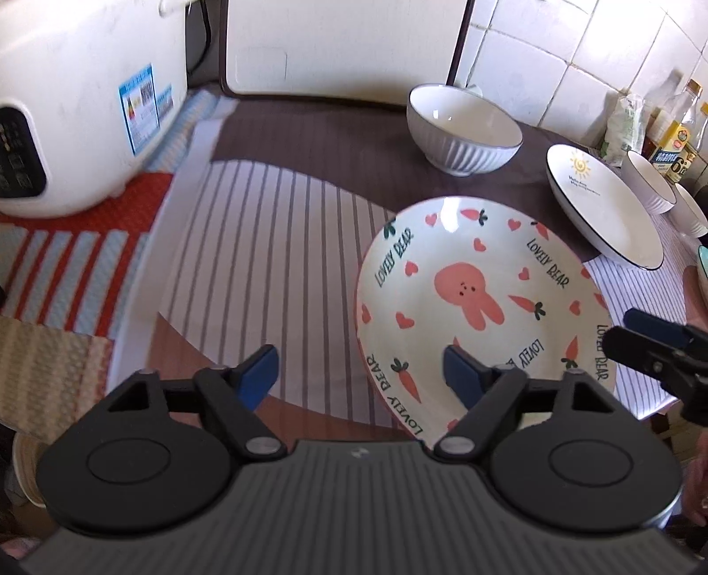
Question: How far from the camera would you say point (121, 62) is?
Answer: 6.1 inches

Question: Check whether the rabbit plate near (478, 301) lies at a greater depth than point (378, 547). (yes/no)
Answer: Yes

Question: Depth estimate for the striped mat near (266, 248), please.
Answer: 9.2 inches

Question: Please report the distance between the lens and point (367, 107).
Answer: 14.4 inches

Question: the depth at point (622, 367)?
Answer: 8.8 inches

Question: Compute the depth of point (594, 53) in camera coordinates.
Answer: 12.7 inches

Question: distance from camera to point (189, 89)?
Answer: 13.4 inches

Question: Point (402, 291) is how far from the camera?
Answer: 8.7 inches

